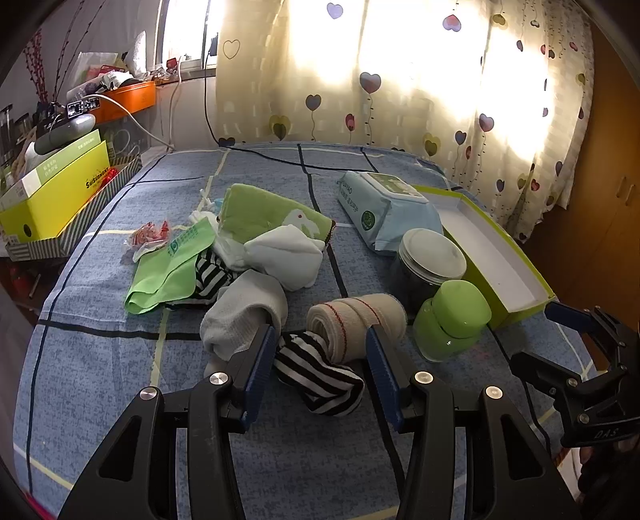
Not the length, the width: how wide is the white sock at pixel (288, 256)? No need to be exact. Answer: 6 centimetres
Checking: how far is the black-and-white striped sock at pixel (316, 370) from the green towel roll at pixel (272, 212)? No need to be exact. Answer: 15 centimetres
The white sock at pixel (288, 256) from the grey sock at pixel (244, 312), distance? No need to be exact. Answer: 6 centimetres
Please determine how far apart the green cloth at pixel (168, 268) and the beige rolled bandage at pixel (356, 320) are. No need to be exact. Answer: 18 centimetres
